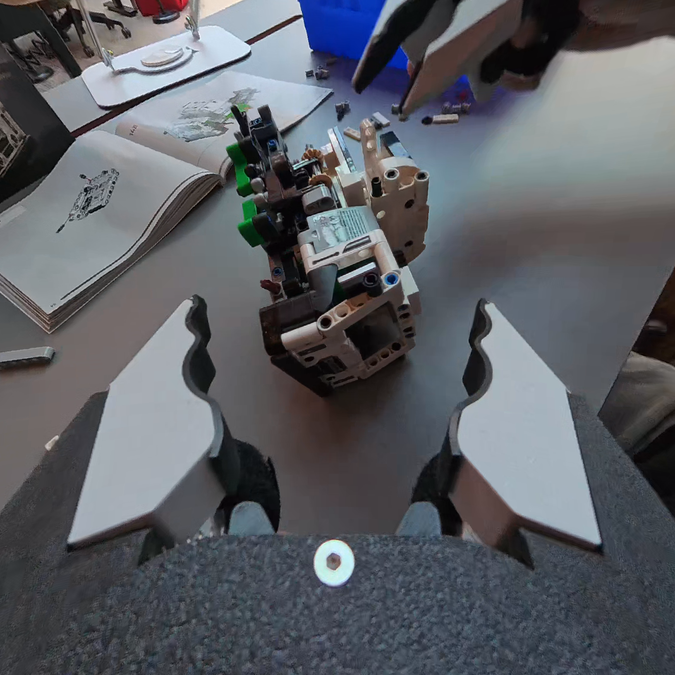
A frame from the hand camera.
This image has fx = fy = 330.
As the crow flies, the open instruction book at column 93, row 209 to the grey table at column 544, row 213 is 39.0 cm.
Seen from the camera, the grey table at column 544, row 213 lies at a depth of 25.4 cm.
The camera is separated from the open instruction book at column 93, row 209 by 30.8 cm.
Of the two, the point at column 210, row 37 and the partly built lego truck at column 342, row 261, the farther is the point at column 210, row 37.
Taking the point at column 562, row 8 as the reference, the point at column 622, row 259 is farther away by 6.2 cm.
